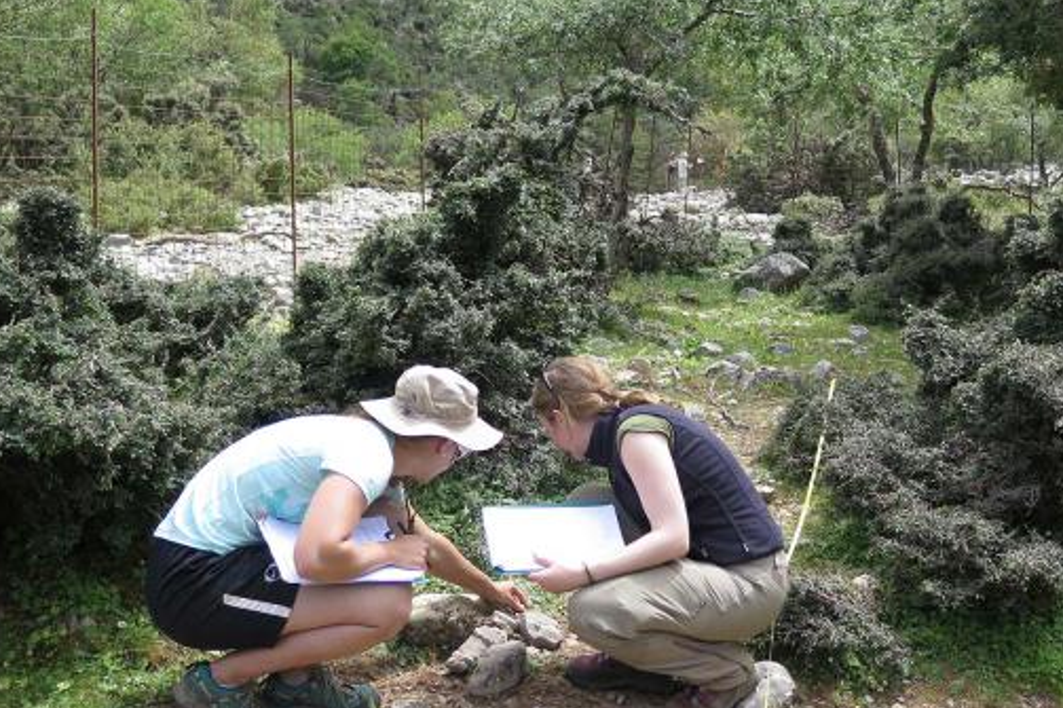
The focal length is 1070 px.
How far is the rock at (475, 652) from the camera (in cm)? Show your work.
Edge pixels: (446, 674), (502, 628)
Actual size ≈ 26.5 cm
Size in the image = √((502 - 446)² + (674 - 628)²) = 72 px
Distance from the camera = focal length × actual size / size in the image = 1070 × 26.5 / 72 = 393.8 cm
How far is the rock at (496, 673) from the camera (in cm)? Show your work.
Edge pixels: (469, 673), (527, 673)
Actual size ≈ 20.9 cm
Size in the image = 527 - 469 = 58 px
Distance from the camera = focal length × actual size / size in the image = 1070 × 20.9 / 58 = 385.6 cm
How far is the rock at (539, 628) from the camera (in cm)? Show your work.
Edge pixels: (519, 630), (565, 631)
Actual size ≈ 18.2 cm
Size in the image = √((565 - 519)² + (631 - 630)²) = 46 px
Distance from the camera = focal length × actual size / size in the image = 1070 × 18.2 / 46 = 423.3 cm
